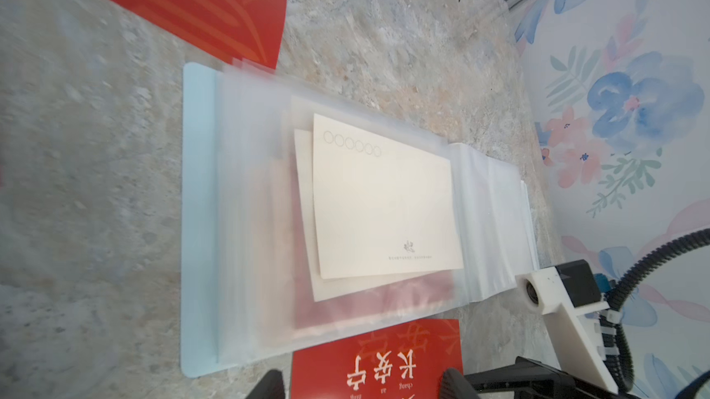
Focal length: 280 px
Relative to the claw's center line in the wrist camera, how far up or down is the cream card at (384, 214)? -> up by 0.7 cm
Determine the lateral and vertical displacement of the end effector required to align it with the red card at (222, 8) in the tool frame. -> left by 7.9 cm, up by 11.8 cm
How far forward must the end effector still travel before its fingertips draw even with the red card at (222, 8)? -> 12.7 cm
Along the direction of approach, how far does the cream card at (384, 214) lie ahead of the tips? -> 10.9 cm
